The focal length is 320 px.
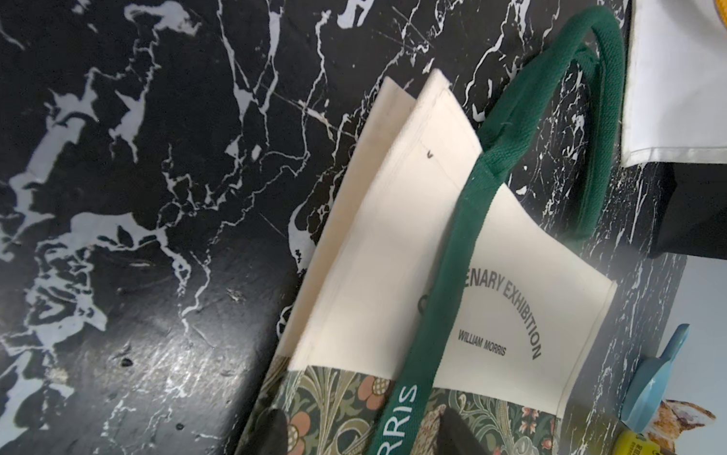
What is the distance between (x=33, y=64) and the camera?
0.339ft

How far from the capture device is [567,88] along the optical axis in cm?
28.8

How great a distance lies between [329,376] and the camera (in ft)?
0.554

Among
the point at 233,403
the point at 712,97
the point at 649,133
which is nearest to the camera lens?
the point at 233,403

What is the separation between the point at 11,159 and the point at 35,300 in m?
0.044

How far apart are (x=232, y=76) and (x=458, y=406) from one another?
0.858 ft

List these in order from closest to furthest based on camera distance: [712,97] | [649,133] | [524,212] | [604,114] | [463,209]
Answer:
[463,209], [524,212], [604,114], [712,97], [649,133]

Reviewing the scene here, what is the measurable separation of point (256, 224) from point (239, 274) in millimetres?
23

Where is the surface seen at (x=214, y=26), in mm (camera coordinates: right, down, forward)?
(-58, -73, 129)

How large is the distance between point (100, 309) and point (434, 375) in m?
0.183

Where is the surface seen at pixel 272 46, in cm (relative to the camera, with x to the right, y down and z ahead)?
(-3.9, -7.2, 14.2)

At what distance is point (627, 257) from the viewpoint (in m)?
0.438

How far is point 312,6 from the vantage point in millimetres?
150

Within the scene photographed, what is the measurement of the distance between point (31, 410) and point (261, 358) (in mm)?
81

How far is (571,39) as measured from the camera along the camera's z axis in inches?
8.65

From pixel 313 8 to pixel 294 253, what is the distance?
10.6 centimetres

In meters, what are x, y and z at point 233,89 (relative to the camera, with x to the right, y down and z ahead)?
(-0.054, -0.053, 0.136)

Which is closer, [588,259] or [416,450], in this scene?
[416,450]

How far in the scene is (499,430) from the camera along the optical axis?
11.41 inches

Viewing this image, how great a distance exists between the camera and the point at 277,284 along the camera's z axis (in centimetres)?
15.8

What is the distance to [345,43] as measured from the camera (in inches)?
6.34

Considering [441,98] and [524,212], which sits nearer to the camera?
[441,98]

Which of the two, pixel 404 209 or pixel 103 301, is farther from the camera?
pixel 404 209
